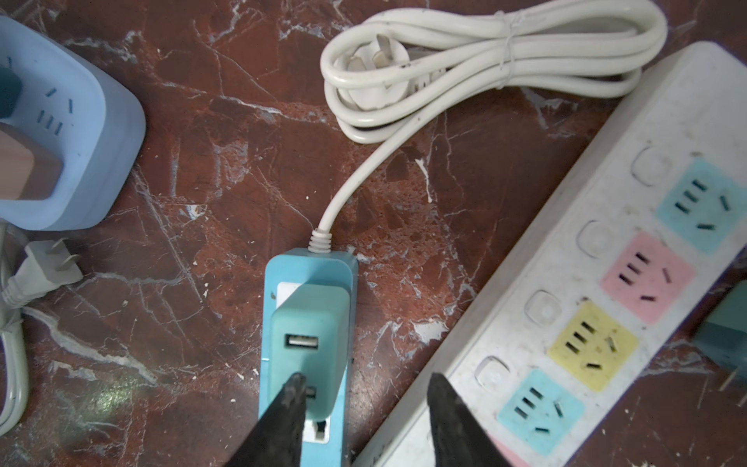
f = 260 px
Suppose the glossy blue power strip located at [297, 266] leans over sideways onto the white power strip located at [628, 244]. Which side of the glossy blue power strip located at [297, 266] should be propped, right or left, camera's view?
Answer:
right
Would it be accurate to say the teal plug located at [309, 323] is farther from the camera than the glossy blue power strip located at [297, 266]?
Answer:
no
In a nearest-first ordering of the teal plug located at [309, 323] and the glossy blue power strip located at [297, 266] by distance from the camera, would placing the glossy blue power strip located at [297, 266] second be correct or wrong?
Answer:
correct
To close the horizontal gap between the white power strip located at [628, 244] and the gripper by moving only the gripper, should it be shifted left or right?
Answer:
right
If a gradient fades the image to black at its bottom edge, which of the teal plug located at [309, 323] or the white power strip located at [628, 244] would be dimmed more?
Answer:
the teal plug
